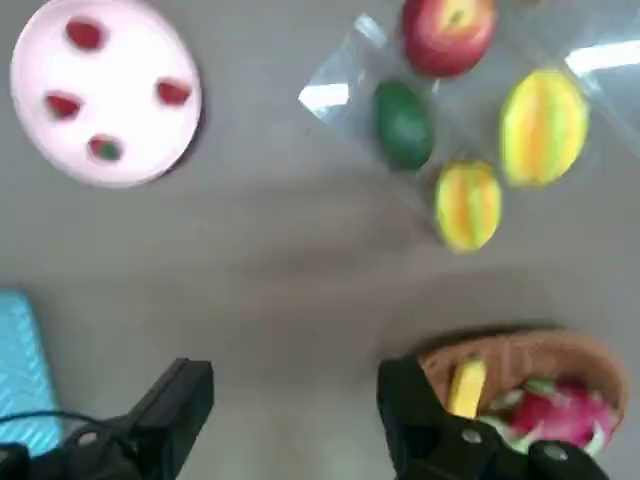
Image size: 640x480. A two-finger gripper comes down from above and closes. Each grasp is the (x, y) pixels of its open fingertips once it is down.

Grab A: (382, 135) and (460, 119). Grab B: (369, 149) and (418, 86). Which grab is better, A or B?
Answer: B

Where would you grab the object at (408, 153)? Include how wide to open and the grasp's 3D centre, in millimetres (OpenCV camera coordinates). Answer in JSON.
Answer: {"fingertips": [[368, 139], [431, 112]], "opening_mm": 76, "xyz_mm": [85, -131, 426]}

